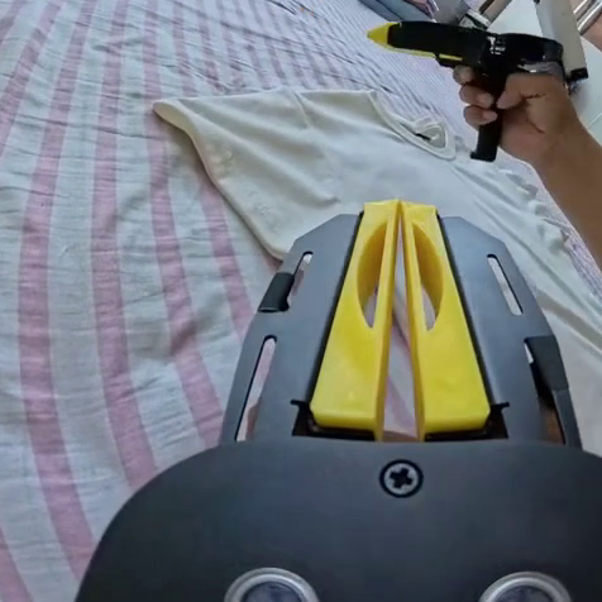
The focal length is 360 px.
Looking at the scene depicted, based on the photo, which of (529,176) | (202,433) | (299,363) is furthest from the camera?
(529,176)

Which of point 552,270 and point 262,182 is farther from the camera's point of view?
point 552,270

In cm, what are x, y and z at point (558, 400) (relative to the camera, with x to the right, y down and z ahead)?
(5.1, 2.4, 6.1)

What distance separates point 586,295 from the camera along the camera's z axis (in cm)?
44.6

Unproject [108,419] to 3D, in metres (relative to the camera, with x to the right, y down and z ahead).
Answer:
(-0.077, 0.049, 0.133)

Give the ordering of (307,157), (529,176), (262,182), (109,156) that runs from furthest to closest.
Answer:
(529,176) → (307,157) → (262,182) → (109,156)

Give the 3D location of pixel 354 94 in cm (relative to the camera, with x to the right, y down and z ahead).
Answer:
(5.8, -25.2, 38.6)

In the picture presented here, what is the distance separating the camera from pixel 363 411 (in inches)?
2.74

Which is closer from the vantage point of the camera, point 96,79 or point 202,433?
point 202,433

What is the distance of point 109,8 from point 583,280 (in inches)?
31.53

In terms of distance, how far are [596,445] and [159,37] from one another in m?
0.572

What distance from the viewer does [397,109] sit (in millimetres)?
490

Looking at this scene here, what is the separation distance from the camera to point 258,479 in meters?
0.058

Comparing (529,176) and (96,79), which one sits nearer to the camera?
(96,79)

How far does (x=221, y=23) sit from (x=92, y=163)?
1.047 feet

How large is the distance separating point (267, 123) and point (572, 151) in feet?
0.895

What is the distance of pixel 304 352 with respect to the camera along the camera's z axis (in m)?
0.081

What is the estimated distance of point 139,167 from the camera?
20.0cm

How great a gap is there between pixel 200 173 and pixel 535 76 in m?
0.270

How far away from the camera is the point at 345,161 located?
314mm

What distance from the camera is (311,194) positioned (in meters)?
0.267

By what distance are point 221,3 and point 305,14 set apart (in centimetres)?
23.7

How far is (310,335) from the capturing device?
83 millimetres
